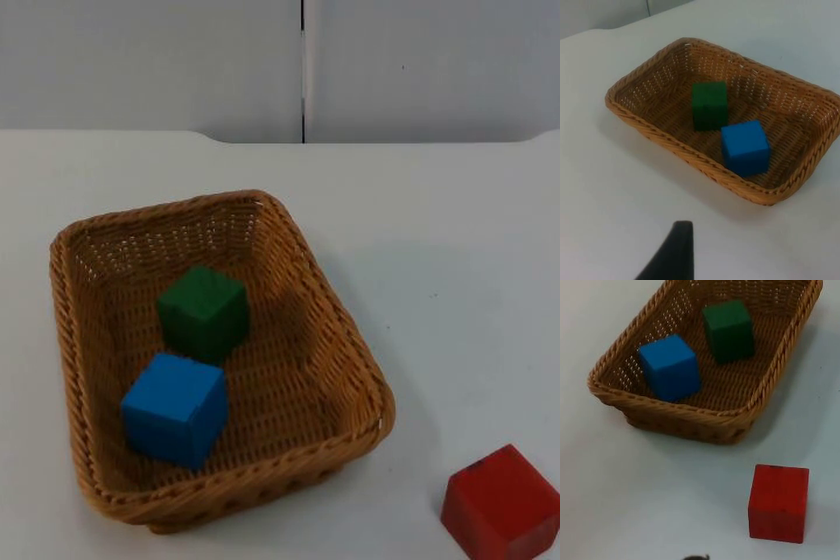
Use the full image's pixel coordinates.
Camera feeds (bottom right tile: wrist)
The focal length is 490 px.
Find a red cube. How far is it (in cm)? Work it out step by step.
Pixel: (779, 502)
Edges: (774, 540), (781, 466)
Apparent span = sqrt((781 - 774)**2 + (540 - 466)**2) = 74 px
Actual span ~ 6.7 cm
Distance = focal length * actual span / apparent span = 490 * 6.7 / 74 = 44.4 cm
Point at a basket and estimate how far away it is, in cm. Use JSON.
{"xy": [682, 420], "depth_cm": 50.3}
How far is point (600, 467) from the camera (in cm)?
52.7
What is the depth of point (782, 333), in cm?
64.1
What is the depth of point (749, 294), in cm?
67.6
